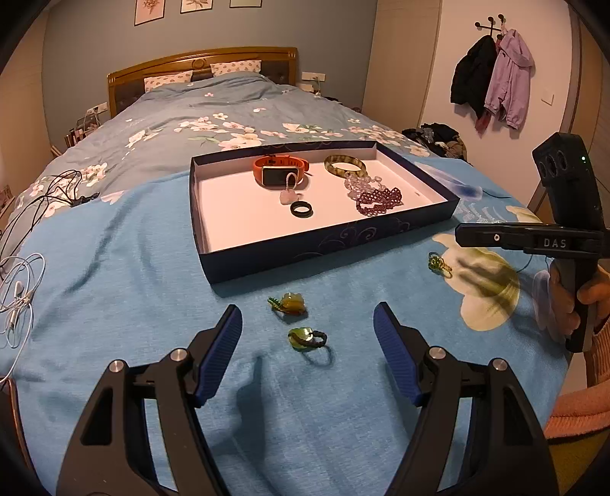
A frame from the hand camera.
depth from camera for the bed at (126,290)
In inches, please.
About 5.8 in
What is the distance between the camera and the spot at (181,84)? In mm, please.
About 1351 mm
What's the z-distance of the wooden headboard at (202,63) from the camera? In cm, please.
About 142.7 cm
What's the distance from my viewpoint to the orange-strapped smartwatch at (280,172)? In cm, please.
About 26.3 cm
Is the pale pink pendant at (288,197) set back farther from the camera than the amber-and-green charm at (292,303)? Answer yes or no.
Yes
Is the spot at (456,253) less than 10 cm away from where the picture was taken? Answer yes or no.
No
